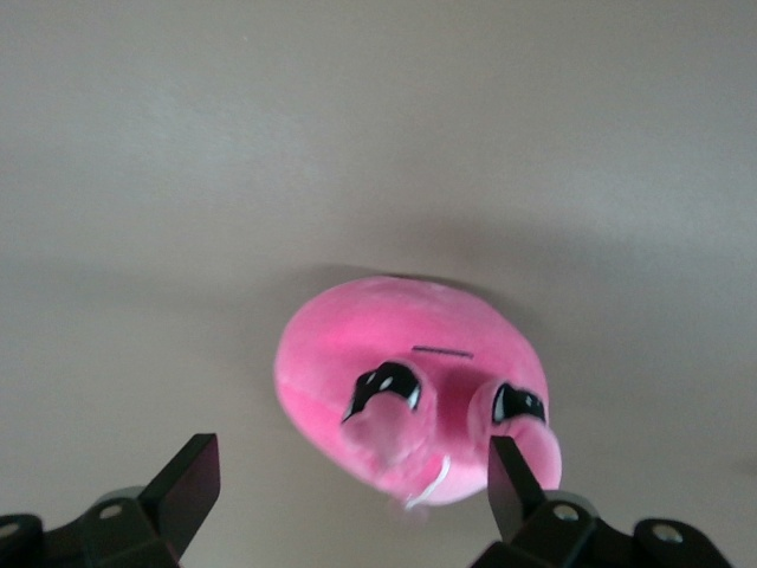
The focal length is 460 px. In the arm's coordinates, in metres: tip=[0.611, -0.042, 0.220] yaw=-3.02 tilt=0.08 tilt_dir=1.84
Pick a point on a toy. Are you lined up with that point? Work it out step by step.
Toy: at (403, 372)
Where the gripper would land: (360, 387)
Error right in the picture ≈ 0.022 m
Error up in the picture ≈ 0.005 m
Picture right, in the arm's axes = (cos(yaw), sin(yaw)) = (cos(-3.02), sin(-3.02)) = (-0.993, -0.121)
Picture up, in the arm's axes = (-sin(yaw), cos(yaw)) = (0.121, -0.993)
Move = error right × picture right + error up × picture up = 0.022 × (-0.993, -0.121) + 0.005 × (0.121, -0.993) = (-0.021, -0.008) m
Goal = tip + move = (0.611, -0.042) + (-0.021, -0.008) = (0.590, -0.050) m
Distance to move = √((-0.021)² + (-0.008)²) = 0.022 m
Lined up (within 0.02 m)? 0.022 ≥ 0.02, so no
